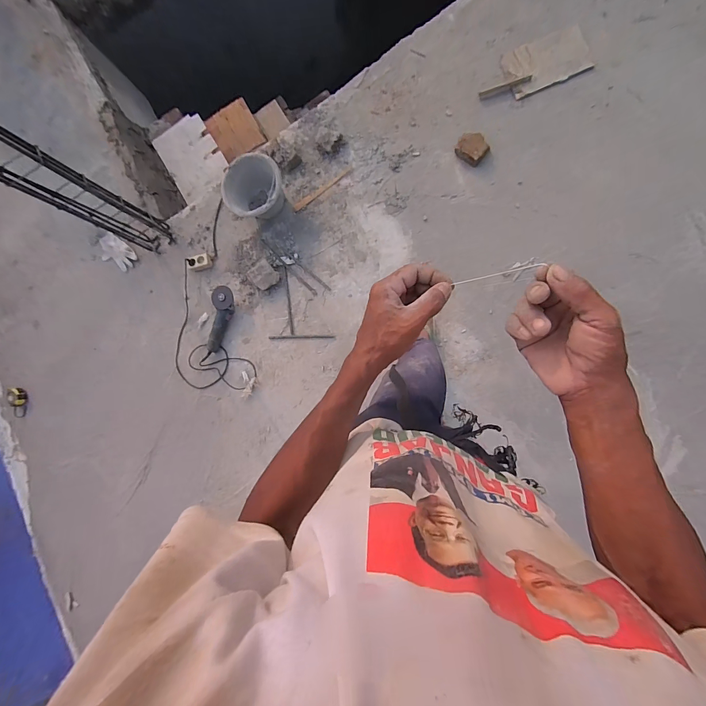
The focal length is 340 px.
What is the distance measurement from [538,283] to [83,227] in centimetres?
201.4

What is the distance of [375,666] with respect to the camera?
5.59 inches

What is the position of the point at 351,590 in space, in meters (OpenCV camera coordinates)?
(-0.001, 0.120, 0.172)

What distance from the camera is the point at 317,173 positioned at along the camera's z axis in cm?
147.9

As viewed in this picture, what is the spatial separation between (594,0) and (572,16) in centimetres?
10.4

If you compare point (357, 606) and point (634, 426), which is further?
point (634, 426)

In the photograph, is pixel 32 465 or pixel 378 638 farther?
pixel 32 465

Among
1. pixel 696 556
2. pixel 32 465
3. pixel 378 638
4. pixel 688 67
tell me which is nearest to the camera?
pixel 378 638

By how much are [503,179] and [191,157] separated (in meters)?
1.55

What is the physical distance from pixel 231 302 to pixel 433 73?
50.38 inches

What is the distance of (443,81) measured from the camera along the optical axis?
141.0 centimetres

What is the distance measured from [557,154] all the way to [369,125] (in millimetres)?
758

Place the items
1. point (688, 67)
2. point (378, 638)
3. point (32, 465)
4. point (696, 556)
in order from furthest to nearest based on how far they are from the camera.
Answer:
point (32, 465), point (688, 67), point (696, 556), point (378, 638)

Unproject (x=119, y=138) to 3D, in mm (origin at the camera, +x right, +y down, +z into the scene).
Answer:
(-1095, -1004, 1590)

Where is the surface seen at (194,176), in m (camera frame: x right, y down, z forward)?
(-0.841, -0.932, 1.795)

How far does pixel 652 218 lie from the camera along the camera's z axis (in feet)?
4.17

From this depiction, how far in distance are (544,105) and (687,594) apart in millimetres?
1654

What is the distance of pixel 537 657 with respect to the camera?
0.16 metres

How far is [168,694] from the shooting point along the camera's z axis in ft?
0.44

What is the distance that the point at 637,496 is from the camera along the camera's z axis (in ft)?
1.05

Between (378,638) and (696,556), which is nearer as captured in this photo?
(378,638)

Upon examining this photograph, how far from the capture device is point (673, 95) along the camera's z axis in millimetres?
1328

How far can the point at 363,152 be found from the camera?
4.739 feet
